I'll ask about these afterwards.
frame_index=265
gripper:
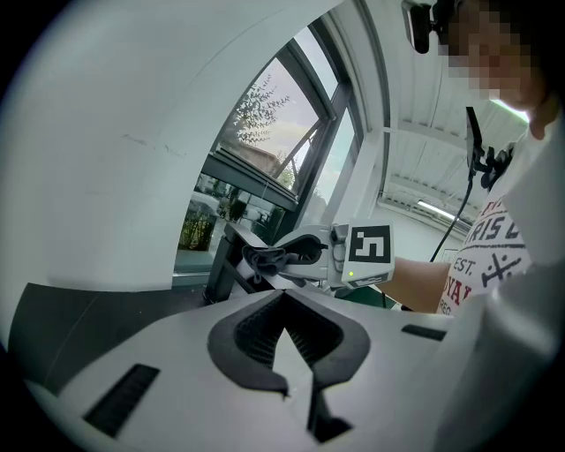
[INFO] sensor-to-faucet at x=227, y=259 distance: 0.230m.
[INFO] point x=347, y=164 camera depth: 1.655m.
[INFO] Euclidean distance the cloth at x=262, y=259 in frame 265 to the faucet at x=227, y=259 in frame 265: 0.082m.
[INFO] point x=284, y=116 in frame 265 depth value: 0.675m.
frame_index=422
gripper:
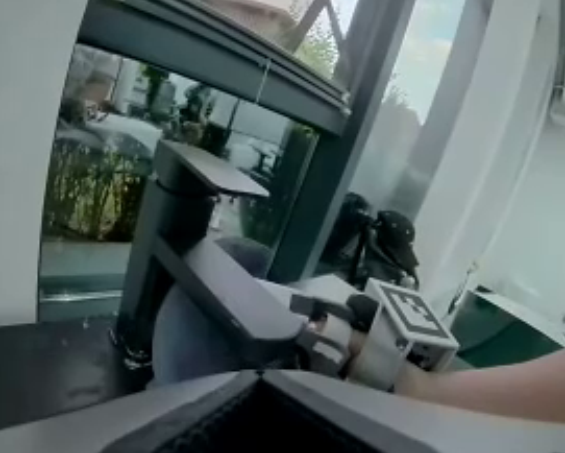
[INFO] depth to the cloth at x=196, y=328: 0.175m.
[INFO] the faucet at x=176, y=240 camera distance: 0.205m.
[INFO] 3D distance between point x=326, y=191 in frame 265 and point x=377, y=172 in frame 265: 1.765m.
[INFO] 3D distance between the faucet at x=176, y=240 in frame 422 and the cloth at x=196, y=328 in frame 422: 0.062m.
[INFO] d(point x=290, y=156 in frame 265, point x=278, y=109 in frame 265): 0.307m.
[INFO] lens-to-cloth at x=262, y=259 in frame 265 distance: 0.191m.
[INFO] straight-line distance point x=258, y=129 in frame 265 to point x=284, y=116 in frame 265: 0.214m.
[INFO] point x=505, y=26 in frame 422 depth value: 1.290m.
